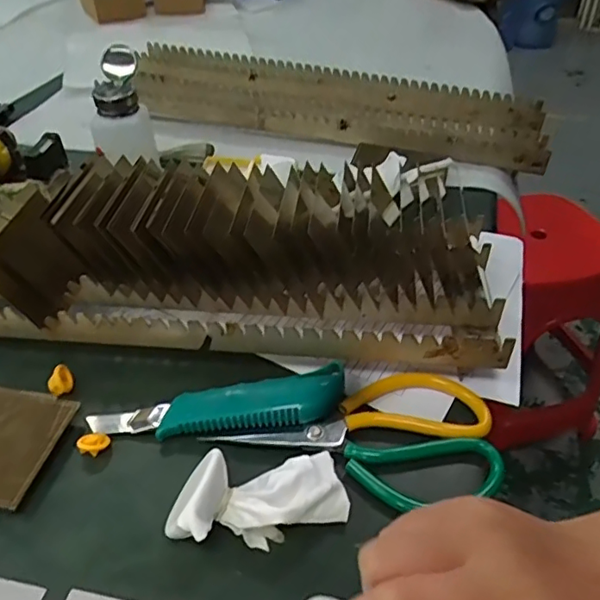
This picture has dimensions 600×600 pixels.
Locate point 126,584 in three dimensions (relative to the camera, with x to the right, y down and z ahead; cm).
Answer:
(-9.6, 15.7, 31.5)

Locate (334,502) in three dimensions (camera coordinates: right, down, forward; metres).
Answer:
(0.021, 0.120, 0.338)

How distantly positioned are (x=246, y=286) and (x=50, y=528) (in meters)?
0.197

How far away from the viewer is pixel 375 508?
0.346 meters

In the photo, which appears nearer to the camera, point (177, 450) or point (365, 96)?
point (177, 450)

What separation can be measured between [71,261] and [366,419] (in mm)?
254

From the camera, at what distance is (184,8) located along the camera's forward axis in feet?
3.408

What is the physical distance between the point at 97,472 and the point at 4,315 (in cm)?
13.9

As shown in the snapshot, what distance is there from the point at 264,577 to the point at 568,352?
1207 millimetres

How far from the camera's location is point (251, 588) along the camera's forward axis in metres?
0.314

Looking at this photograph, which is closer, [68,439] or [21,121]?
[68,439]

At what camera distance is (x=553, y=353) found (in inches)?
53.44

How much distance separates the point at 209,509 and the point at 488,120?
1.967 feet

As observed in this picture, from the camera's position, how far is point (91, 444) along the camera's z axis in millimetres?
373

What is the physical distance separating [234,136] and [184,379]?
0.364m

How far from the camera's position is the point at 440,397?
40.9 centimetres

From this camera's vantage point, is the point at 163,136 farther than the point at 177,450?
Yes

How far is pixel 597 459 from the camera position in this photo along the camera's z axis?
3.789 feet

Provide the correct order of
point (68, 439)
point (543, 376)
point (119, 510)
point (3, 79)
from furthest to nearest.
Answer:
point (543, 376) → point (3, 79) → point (68, 439) → point (119, 510)

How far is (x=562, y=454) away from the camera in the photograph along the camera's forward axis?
116.8 centimetres

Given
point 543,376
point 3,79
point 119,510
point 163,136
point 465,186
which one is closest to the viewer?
point 119,510

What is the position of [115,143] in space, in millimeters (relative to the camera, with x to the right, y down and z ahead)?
(-169, -144, 524)

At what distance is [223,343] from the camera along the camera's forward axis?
42.1cm
